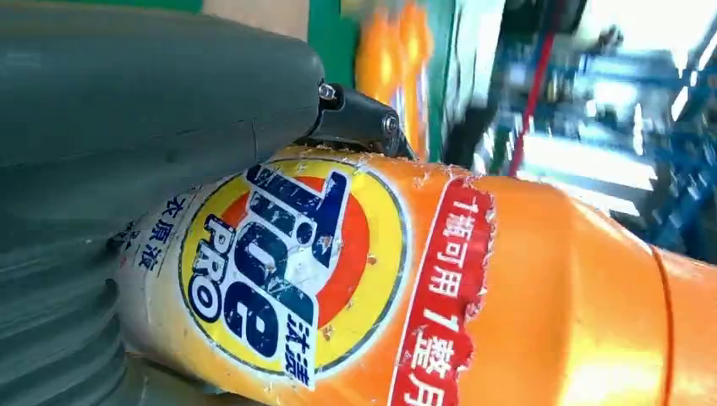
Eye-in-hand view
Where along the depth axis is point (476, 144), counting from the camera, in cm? 94.0
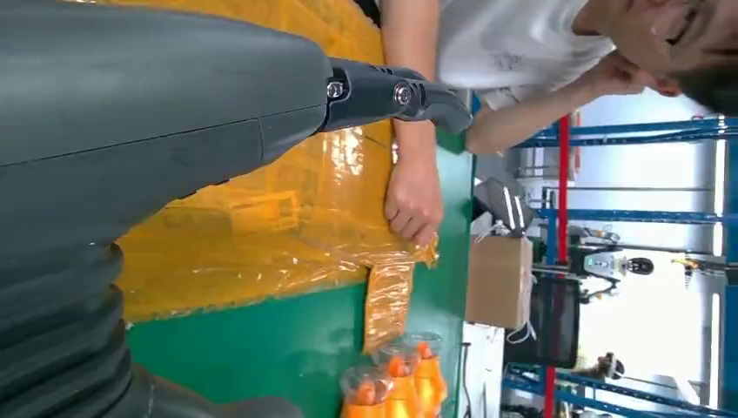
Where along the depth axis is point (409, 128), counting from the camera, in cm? 48.3
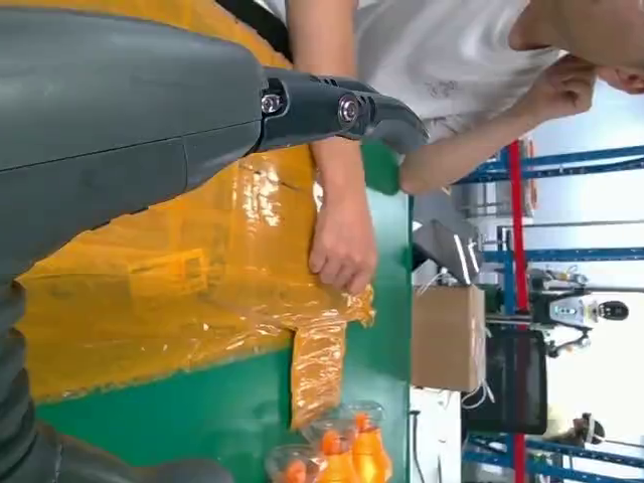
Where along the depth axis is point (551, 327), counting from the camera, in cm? 349.1
